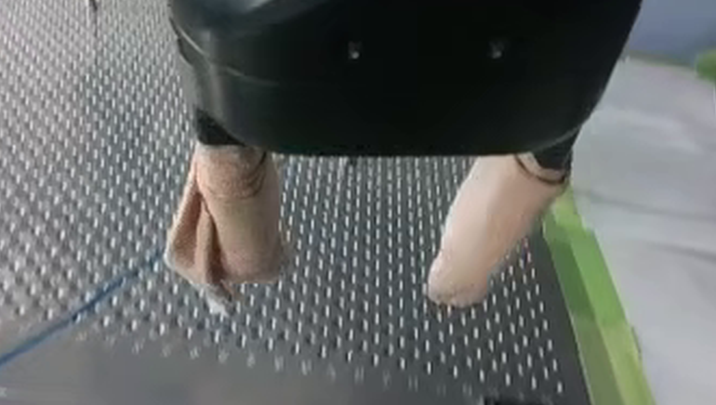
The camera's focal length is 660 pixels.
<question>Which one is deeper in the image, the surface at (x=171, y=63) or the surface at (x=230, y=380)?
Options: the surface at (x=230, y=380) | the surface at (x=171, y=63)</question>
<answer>the surface at (x=171, y=63)</answer>
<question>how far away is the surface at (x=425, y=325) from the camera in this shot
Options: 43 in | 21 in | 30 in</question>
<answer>21 in</answer>
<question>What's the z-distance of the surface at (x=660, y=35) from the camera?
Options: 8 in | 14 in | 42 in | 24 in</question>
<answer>42 in</answer>
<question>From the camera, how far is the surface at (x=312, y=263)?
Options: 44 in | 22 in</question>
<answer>22 in</answer>
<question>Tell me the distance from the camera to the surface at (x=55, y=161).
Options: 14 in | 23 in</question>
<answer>23 in</answer>
